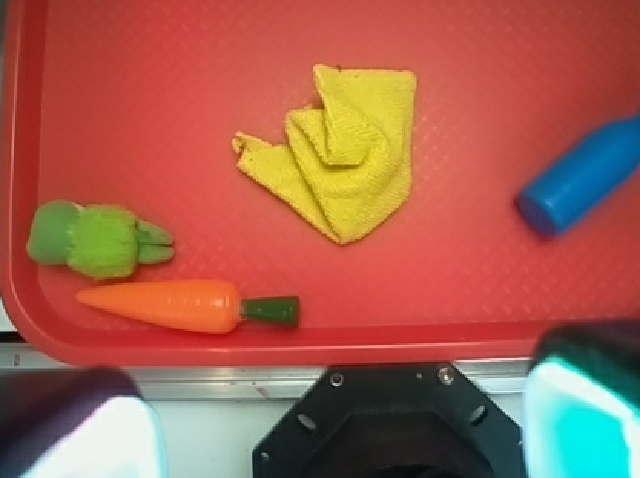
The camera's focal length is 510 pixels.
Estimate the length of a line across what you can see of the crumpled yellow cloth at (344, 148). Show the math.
Real size ≈ 9.9 cm
Edge pixels: (284, 201), (415, 88)
Apparent size = √((415 - 284)² + (201 - 88)²) = 173 px
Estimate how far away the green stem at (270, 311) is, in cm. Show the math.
Real size ≈ 3.2 cm
Edge pixels: (241, 311), (298, 311)
Apparent size = 298 - 241 = 57 px
Depth = focal length · real size / apparent size = 510 · 3.2 / 57 = 28.6 cm
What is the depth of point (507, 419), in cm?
27.0
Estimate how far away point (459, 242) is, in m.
0.29
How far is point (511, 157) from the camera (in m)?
0.30
